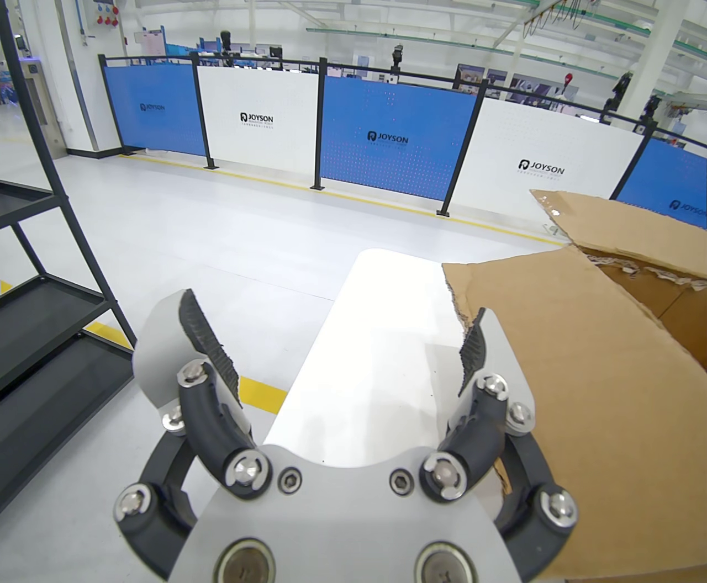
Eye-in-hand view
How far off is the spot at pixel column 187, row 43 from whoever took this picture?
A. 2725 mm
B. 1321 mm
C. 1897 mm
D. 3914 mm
D
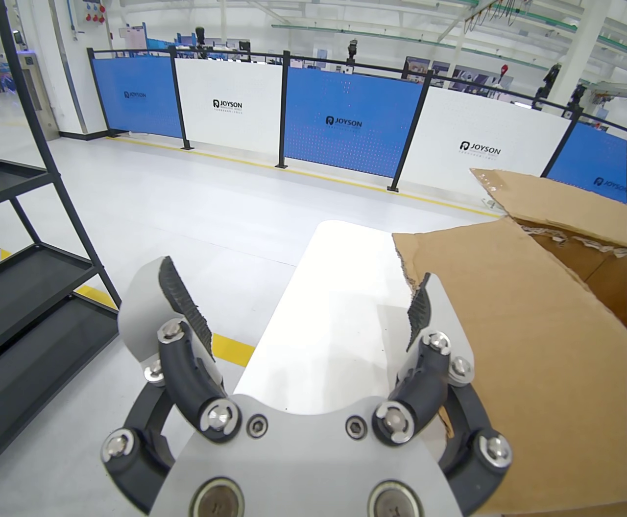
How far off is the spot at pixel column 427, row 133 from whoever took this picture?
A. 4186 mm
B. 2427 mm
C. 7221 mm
B
